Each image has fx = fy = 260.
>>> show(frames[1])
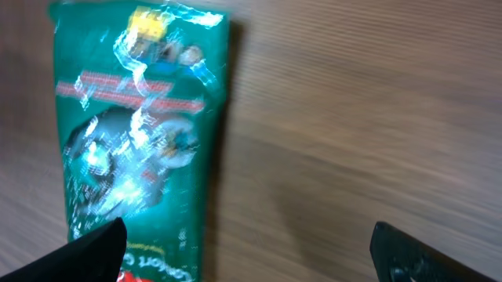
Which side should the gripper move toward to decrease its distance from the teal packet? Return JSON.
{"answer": "left"}
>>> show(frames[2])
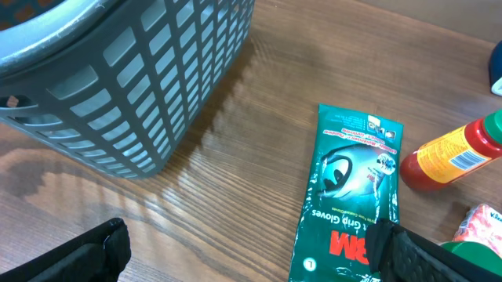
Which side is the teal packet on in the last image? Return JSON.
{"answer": "right"}
